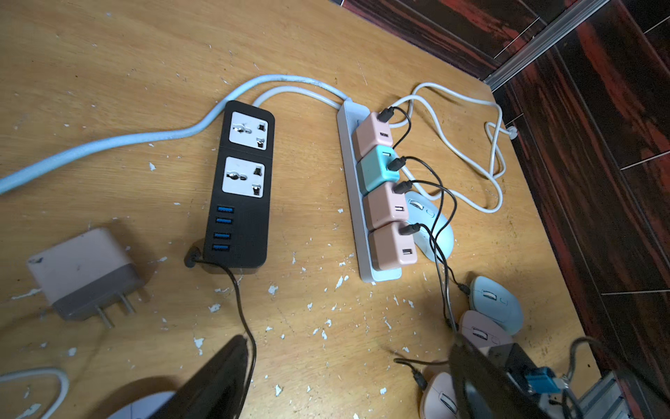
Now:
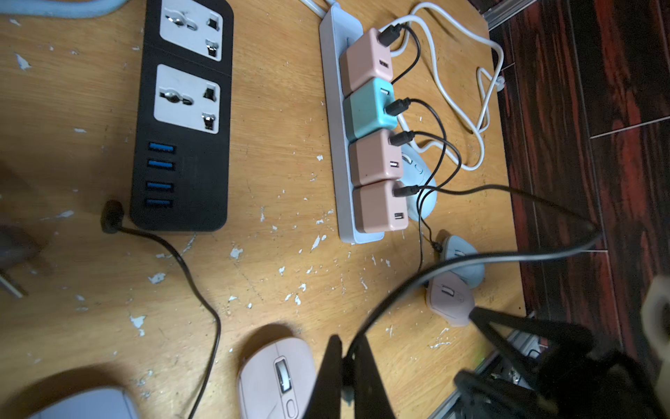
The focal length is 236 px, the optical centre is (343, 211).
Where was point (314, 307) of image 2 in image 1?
[339, 343]
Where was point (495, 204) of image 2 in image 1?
[529, 244]
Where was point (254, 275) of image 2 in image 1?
[287, 310]
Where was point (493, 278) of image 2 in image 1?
[542, 326]
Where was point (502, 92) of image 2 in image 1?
[516, 139]
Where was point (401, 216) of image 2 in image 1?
[409, 252]
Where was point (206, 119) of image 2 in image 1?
[255, 188]
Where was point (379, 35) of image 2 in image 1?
[378, 115]
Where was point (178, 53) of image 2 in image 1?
[239, 149]
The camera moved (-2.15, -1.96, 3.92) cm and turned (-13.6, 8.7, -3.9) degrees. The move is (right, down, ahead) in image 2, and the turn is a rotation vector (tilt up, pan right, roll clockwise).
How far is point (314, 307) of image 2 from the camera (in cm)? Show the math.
Match in image 1: (339, 343)
Lens distortion: small, but non-square pixels can throw off triangulation
Depth by eye ≈ 22.4 cm
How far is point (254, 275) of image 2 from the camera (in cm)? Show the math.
Match in image 1: (287, 310)
Lens distortion: small, but non-square pixels can throw off triangulation
Depth by eye ≈ 19.4 cm
